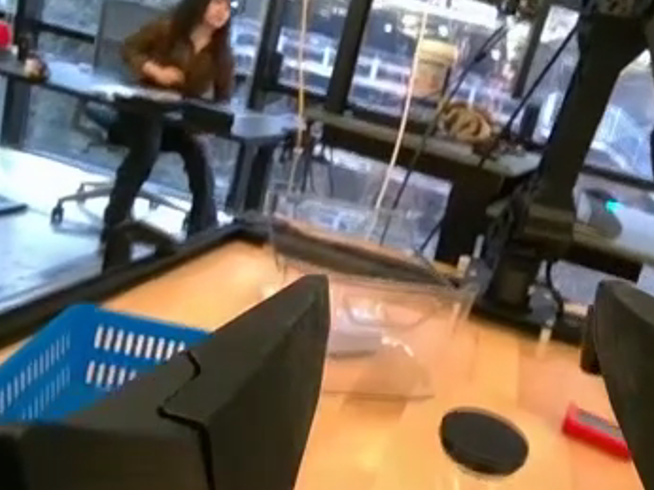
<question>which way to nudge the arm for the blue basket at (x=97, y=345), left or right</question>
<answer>My answer: left.</answer>
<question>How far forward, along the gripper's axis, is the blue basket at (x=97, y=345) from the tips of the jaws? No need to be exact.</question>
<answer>Looks like 26 centimetres.</answer>
